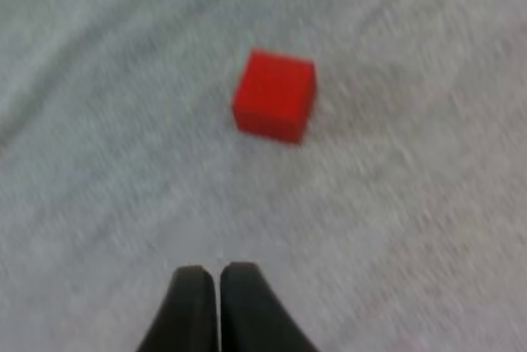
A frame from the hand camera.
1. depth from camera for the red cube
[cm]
40.1
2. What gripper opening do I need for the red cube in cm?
4.6
